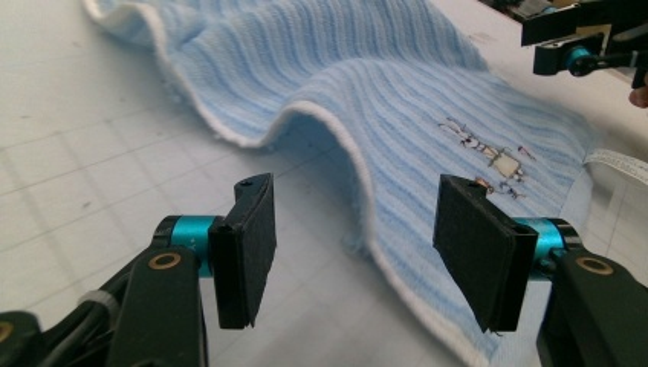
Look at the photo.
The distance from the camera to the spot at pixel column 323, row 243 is 0.142 m.
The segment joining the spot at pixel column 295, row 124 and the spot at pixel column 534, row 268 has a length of 0.142 m.
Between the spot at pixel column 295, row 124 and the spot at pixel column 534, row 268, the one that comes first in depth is the spot at pixel column 534, row 268.
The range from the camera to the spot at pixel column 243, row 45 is 0.199 m.
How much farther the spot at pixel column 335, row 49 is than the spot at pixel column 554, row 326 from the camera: 0.169 m.
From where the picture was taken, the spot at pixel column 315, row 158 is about 0.176 m away.
